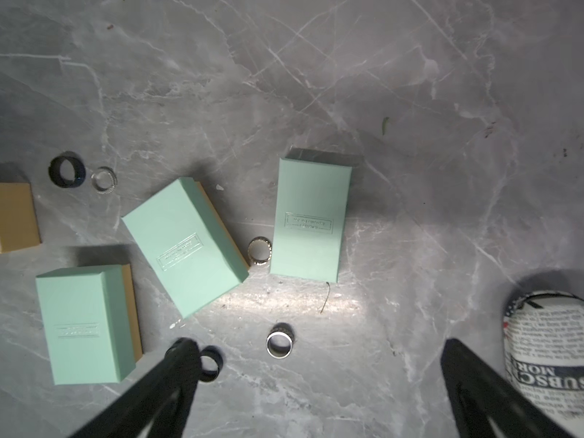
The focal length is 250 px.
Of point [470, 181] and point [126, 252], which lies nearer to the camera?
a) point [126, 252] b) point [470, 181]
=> b
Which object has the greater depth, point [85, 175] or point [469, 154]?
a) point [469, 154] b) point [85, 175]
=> b
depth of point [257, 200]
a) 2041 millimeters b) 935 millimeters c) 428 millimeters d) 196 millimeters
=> d
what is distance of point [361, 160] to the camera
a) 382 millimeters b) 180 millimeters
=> b
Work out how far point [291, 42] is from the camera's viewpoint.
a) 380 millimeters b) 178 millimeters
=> b
